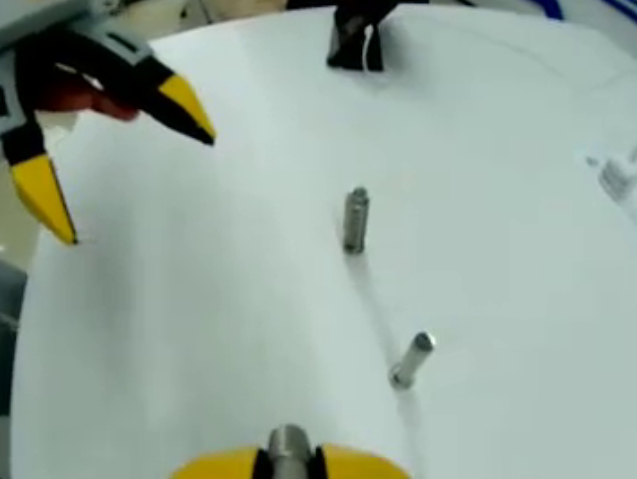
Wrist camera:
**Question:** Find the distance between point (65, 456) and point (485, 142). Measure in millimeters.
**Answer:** 452 mm.

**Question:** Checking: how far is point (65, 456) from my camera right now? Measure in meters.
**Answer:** 0.177 m.

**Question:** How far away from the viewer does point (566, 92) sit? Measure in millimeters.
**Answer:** 437 mm.

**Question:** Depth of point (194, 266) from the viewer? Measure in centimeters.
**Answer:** 26.8 cm.

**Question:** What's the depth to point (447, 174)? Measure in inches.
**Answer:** 12.6 in.

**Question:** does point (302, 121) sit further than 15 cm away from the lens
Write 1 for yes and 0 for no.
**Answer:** 1

